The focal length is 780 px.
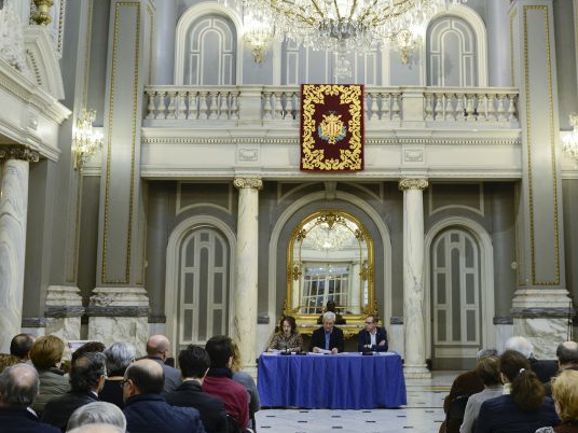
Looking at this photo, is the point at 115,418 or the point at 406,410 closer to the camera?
the point at 115,418

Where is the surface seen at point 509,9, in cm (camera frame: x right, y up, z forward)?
(400, 376, 1372)

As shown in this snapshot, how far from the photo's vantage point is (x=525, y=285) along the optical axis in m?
12.9

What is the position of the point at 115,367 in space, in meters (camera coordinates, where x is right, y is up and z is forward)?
(-1.11, -0.98, 5.13)

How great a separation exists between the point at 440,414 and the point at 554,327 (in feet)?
10.7

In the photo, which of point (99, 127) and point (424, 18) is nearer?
point (424, 18)

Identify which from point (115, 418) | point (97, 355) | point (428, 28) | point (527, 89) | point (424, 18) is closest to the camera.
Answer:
point (115, 418)

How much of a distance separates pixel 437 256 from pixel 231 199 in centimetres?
404

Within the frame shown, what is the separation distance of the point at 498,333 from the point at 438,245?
6.44ft

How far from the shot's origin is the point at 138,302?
41.9ft

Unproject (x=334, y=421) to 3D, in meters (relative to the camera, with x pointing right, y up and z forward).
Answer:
(0.58, -2.55, 9.71)

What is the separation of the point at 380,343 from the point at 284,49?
6.69 metres

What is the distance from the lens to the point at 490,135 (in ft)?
43.3

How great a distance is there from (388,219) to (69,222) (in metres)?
5.72

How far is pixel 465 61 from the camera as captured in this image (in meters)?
15.2

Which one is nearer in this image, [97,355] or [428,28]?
[97,355]

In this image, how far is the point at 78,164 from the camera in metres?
12.4

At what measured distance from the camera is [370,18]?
9593mm

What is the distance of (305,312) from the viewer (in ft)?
47.0

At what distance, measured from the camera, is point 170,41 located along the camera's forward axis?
49.8ft

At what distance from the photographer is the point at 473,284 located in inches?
573

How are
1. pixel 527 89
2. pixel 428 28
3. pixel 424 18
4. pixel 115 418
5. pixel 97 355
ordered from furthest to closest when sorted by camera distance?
pixel 428 28 → pixel 527 89 → pixel 424 18 → pixel 97 355 → pixel 115 418

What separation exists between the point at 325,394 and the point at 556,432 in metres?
7.33
